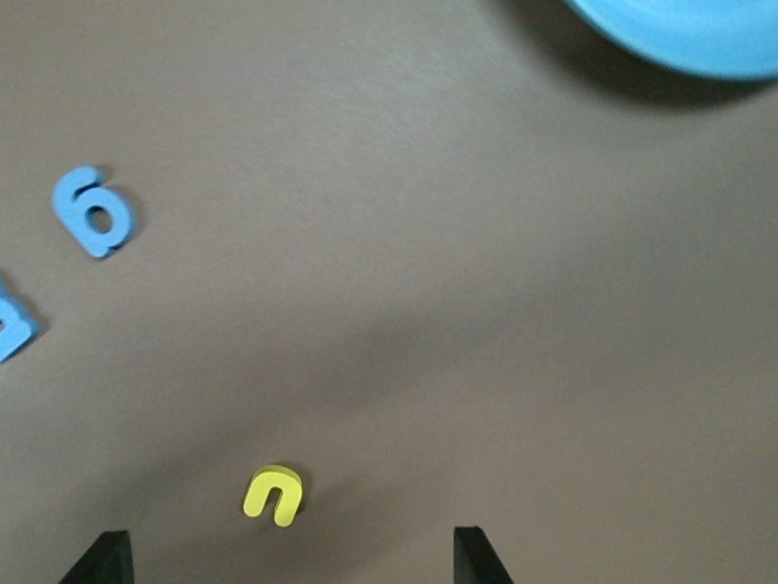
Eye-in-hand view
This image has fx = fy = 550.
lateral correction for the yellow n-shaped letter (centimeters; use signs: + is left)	1.4
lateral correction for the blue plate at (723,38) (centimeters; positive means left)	-16.4
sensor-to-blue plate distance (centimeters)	20.9
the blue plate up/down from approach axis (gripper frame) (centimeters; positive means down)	-16.9
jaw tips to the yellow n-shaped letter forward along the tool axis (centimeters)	7.4
